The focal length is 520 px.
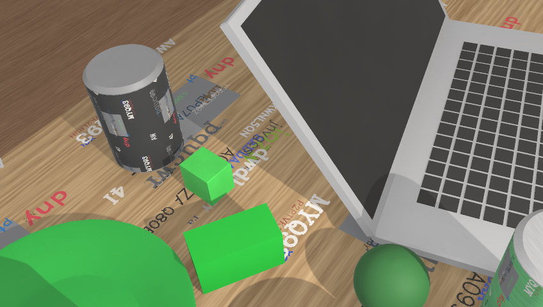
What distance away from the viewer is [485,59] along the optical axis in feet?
1.978

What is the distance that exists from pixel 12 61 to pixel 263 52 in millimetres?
2212

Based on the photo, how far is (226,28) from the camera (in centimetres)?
35.2

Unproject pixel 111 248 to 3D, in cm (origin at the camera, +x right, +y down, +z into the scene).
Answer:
(-13.9, 8.2, 45.2)

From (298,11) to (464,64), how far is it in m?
0.274

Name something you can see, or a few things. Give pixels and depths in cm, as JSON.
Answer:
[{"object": "laptop", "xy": [408, 116], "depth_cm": 53.1}, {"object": "block", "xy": [207, 175], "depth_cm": 47.6}, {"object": "ball", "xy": [391, 277], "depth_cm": 37.0}]

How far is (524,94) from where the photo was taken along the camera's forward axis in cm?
55.8

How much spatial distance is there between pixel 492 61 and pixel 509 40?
0.049 metres

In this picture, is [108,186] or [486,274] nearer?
[486,274]

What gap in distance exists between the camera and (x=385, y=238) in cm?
44.4

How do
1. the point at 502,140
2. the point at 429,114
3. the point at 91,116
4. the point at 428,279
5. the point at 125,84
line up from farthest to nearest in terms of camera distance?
the point at 91,116
the point at 429,114
the point at 502,140
the point at 125,84
the point at 428,279

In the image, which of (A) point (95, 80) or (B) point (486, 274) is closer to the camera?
(B) point (486, 274)

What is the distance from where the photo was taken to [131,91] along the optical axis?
45.4cm

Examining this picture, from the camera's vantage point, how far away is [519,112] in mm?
539

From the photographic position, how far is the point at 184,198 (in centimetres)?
50.4

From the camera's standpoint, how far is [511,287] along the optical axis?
315 mm

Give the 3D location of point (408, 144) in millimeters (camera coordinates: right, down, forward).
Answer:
(136, -9, 518)

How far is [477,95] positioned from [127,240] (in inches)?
15.28
